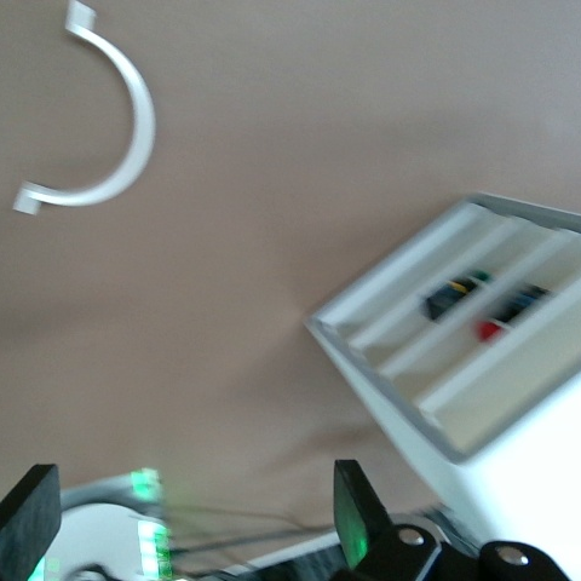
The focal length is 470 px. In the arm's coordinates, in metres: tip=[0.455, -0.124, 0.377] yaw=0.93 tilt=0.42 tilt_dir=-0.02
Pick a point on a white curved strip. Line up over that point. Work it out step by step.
White curved strip: at (81, 18)
Going straight down, the gripper lands at: (127, 211)
Error right in the image ~ -0.023 m
Error up in the image ~ 0.180 m
Image right, in the arm's axes = (cos(yaw), sin(yaw)) = (cos(0.93), sin(0.93)) = (0.598, 0.802)
Image up, in the arm's axes = (-sin(yaw), cos(yaw)) = (-0.802, 0.598)
Move = error right * image right + error up * image up = -0.023 * (0.598, 0.802) + 0.180 * (-0.802, 0.598) = (-0.158, 0.089) m
Target = tip + move = (0.455, -0.124) + (-0.158, 0.089) = (0.297, -0.035) m
Distance to move = sqrt((-0.158)**2 + 0.089**2) = 0.181 m
Lined up already (within 0.02 m)? 0.181 >= 0.02, so no
